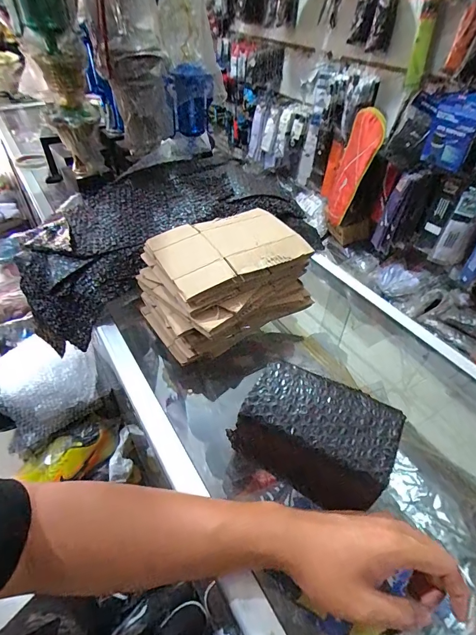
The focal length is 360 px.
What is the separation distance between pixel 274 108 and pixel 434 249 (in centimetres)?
144.2

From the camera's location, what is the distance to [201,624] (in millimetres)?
866

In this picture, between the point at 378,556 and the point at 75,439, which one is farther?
the point at 75,439

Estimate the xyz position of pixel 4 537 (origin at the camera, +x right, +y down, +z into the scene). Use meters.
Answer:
(-0.192, 0.181, 0.295)

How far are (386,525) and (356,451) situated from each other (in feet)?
0.200

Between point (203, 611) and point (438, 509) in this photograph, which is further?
point (203, 611)

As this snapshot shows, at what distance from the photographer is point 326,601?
283 millimetres

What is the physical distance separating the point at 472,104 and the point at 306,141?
1029 mm

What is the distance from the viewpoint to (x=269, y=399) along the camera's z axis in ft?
1.184

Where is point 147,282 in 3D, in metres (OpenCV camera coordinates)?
(-0.132, -0.051, 0.523)

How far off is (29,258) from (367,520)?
665 millimetres

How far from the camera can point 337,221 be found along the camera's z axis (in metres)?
2.204

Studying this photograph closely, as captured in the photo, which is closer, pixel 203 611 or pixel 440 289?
pixel 203 611

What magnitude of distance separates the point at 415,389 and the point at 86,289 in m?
2.373

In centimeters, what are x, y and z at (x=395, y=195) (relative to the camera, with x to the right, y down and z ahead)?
(78.6, -60.8, 178.8)

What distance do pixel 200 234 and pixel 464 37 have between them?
1.827 metres

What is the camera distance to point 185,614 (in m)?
0.881

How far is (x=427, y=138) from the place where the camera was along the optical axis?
1602 millimetres

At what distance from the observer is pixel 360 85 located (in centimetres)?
189.8

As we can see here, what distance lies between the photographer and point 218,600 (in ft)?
2.996

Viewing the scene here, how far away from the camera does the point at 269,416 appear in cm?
35.1

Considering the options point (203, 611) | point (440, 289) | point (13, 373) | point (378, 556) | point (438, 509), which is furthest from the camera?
point (440, 289)

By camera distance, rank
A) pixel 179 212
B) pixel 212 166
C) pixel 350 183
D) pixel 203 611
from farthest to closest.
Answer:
1. pixel 350 183
2. pixel 203 611
3. pixel 212 166
4. pixel 179 212
